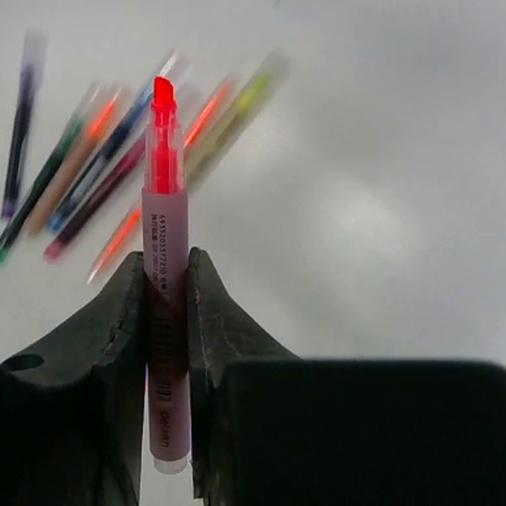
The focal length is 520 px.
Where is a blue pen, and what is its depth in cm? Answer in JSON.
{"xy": [173, 67], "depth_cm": 33.1}
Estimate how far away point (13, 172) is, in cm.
35.7
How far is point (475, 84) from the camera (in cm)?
25.8
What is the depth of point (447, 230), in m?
0.248
